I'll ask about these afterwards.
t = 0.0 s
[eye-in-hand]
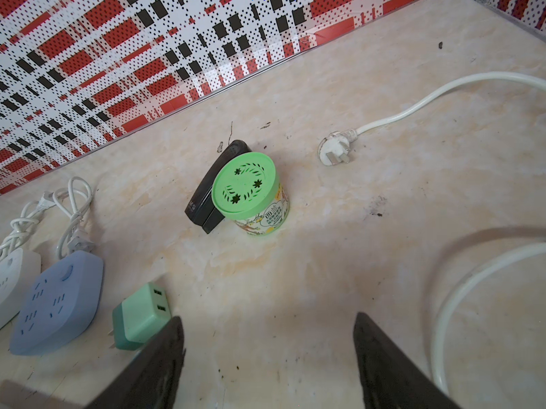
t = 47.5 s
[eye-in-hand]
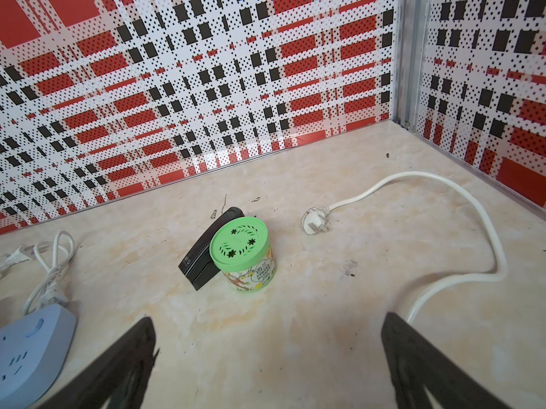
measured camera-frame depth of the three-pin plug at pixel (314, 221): 29.0 cm
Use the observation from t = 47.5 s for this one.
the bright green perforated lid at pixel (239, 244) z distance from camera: 25.2 cm
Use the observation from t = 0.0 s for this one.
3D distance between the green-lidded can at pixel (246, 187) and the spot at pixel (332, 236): 9.0 cm
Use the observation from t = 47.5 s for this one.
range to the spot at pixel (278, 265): 27.9 cm
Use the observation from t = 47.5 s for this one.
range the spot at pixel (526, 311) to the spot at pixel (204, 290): 29.8 cm
